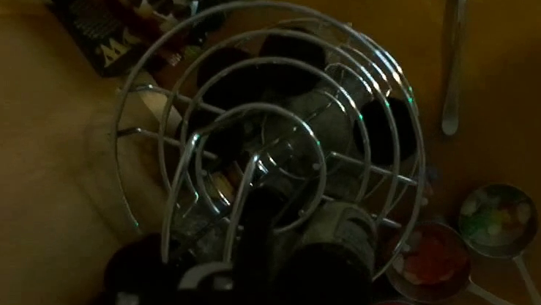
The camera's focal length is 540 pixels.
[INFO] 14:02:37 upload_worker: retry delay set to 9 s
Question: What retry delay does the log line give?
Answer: 9 s

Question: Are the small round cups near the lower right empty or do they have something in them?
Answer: They have colourful contents in them.

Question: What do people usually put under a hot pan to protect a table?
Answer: A trivet

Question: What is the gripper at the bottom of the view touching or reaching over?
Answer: A round metal wire rack

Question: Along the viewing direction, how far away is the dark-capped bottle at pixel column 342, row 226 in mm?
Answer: The distance between the lens and the dark-capped bottle at pixel column 342, row 226 is 273 mm.

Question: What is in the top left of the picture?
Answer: It is a dark printed item, like a packet or card, with a large pale letter on it.

